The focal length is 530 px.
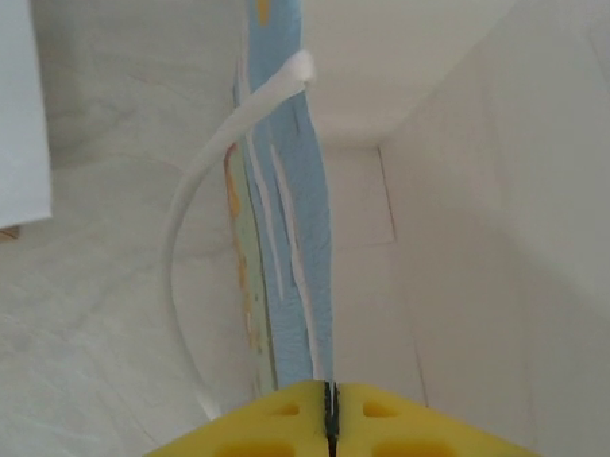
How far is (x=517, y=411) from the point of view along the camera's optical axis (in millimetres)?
276

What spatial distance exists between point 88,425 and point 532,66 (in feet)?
1.114

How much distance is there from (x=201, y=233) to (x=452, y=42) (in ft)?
0.705

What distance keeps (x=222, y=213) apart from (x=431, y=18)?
8.12 inches

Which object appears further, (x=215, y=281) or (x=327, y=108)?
(x=215, y=281)

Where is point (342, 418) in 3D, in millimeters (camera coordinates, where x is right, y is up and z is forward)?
(5, -27, 76)

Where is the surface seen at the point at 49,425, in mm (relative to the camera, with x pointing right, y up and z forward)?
(-165, -127, 351)

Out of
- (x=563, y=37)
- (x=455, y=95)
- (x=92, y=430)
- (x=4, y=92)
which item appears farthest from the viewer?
(x=92, y=430)

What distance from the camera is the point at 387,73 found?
296 mm

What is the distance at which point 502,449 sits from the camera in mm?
66

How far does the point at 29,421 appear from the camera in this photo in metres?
0.350

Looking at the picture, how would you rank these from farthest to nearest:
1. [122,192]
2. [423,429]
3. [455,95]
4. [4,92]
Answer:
[122,192], [4,92], [455,95], [423,429]

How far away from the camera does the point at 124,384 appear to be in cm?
36.0

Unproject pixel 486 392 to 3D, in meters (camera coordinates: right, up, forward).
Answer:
(0.104, -0.094, 0.301)

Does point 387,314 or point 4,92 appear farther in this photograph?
point 387,314

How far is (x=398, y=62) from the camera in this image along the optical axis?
0.937 feet

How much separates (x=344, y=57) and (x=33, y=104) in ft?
0.650

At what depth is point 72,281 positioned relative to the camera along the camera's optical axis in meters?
0.369

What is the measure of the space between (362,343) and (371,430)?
1.008 feet

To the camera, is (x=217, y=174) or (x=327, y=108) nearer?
(x=327, y=108)

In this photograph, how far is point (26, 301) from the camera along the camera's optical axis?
36.3cm

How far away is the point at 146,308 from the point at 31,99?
0.503 feet

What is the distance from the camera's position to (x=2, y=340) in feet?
1.171
